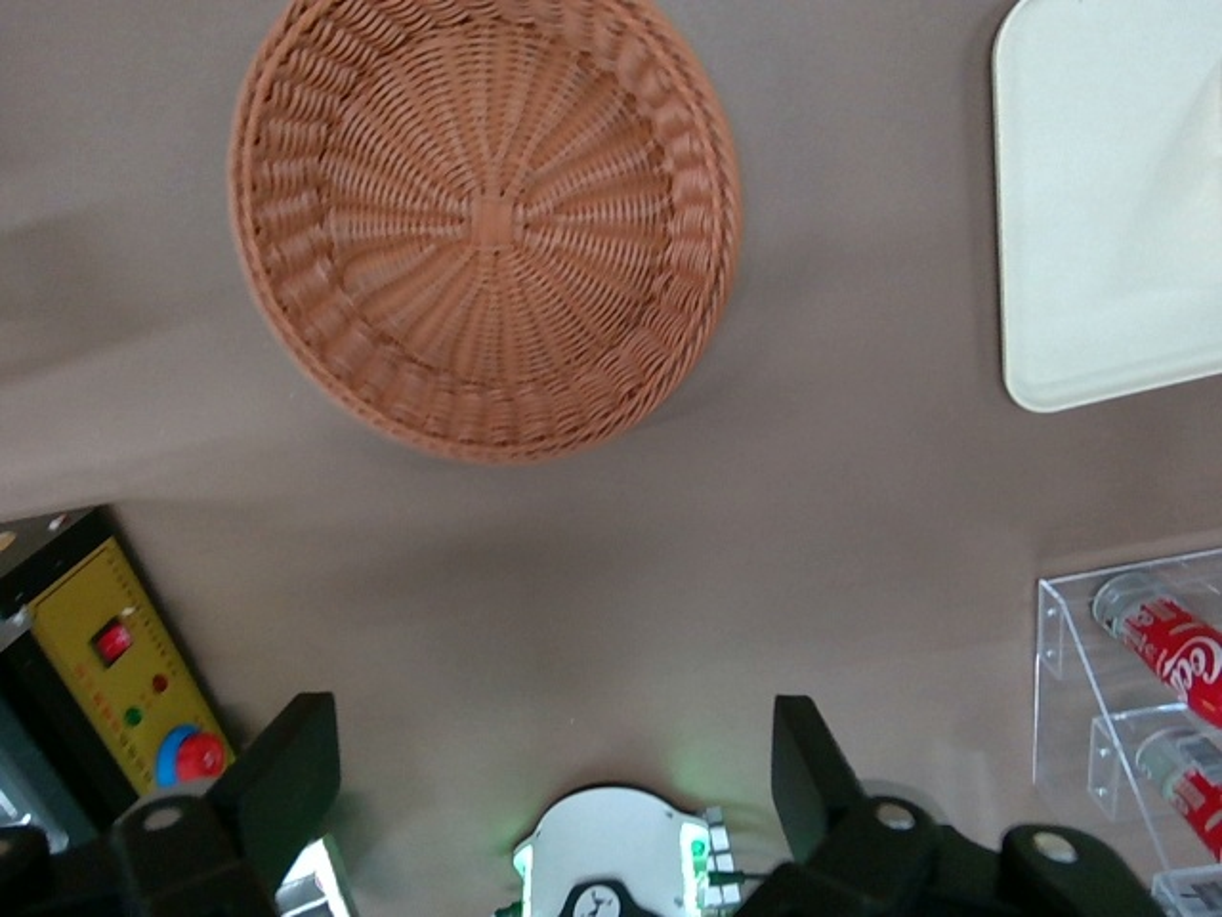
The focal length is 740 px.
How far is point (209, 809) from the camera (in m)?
0.107
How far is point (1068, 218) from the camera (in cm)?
47.4
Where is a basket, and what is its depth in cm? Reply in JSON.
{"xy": [485, 190], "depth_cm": 45.2}
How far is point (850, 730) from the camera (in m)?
0.657
